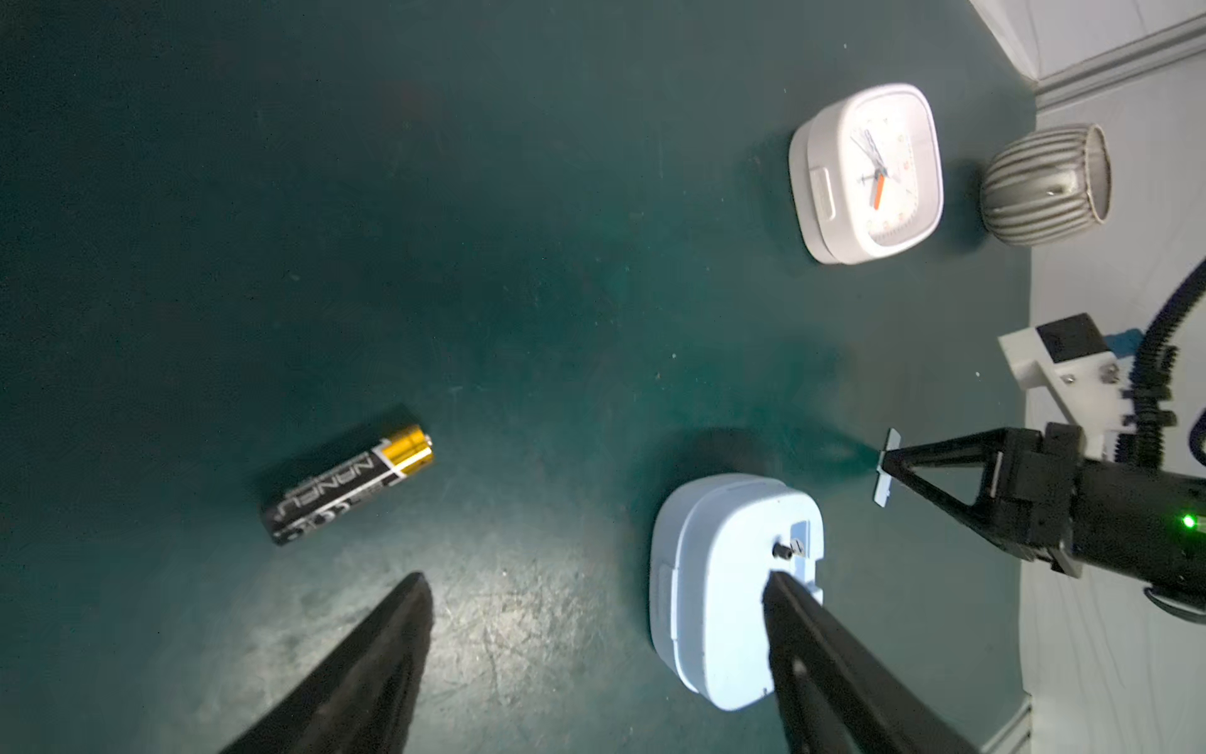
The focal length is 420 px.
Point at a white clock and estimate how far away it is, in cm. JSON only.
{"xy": [864, 166], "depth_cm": 23.8}
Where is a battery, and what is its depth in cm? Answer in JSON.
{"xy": [345, 485], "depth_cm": 13.1}
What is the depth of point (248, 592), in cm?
12.5
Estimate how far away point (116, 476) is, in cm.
11.1
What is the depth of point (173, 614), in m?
0.117
